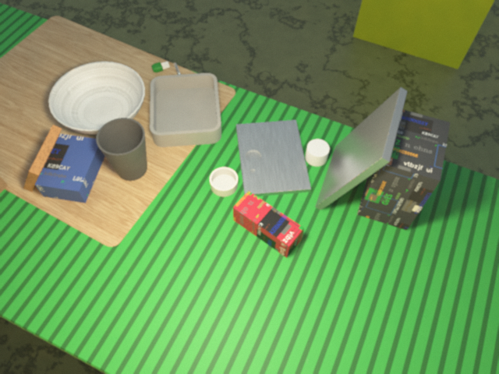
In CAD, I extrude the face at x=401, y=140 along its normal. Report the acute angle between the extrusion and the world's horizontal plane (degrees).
90°

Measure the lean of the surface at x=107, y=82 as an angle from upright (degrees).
49°

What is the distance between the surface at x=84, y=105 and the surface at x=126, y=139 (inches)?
6.5 in

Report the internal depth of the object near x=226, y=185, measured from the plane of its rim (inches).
0.7 in

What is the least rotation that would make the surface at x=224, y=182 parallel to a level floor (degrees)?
0°

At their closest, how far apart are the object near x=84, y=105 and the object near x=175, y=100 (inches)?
0.5 in

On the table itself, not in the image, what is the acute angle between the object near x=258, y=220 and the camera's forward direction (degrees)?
53°

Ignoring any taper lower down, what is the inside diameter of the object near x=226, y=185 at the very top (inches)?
1.7 in

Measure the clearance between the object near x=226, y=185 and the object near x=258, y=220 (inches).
1.3 in

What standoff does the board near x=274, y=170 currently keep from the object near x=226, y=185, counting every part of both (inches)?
0.4 in

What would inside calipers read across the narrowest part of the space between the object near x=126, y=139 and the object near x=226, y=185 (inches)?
4.5 in

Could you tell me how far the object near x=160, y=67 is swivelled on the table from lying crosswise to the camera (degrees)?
25°

